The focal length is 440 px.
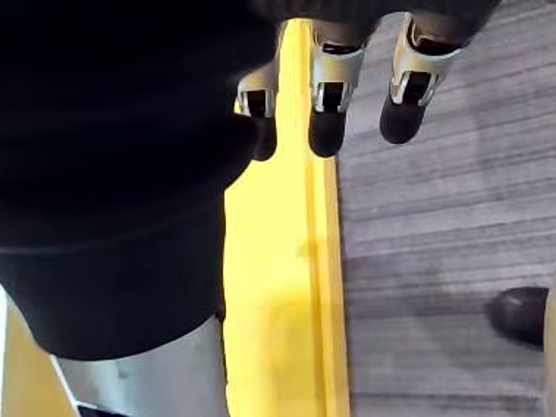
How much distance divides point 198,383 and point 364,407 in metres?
0.592

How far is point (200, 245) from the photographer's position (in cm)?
6.3

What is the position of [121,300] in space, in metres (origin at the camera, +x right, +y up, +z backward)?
(-0.021, -0.012, -0.059)

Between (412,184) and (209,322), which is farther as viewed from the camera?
(412,184)

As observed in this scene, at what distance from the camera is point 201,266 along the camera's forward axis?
65 millimetres

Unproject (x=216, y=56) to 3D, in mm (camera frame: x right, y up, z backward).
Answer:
(-6, 16, -48)

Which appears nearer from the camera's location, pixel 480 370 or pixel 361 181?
pixel 480 370

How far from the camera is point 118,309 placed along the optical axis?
0.060 meters

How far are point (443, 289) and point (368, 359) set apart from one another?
13.9 centimetres

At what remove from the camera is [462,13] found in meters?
0.078

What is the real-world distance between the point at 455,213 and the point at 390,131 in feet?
1.522

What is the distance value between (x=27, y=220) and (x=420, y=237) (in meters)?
0.620

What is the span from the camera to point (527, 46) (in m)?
0.631

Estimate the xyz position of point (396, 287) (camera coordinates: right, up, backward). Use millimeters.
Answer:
(166, -110, -621)

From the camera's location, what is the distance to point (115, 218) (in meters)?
0.050

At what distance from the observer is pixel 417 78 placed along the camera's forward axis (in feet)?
0.527

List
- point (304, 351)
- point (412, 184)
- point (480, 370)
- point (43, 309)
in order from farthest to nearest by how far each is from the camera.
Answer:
point (412, 184) → point (480, 370) → point (304, 351) → point (43, 309)

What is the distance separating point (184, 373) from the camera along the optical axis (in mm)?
73

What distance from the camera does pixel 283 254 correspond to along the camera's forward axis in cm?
47.5

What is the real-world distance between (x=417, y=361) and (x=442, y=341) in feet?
0.140

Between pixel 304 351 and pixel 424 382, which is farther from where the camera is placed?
pixel 424 382

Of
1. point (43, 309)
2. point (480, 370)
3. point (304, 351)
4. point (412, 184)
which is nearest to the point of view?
point (43, 309)

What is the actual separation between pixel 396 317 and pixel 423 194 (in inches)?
6.94
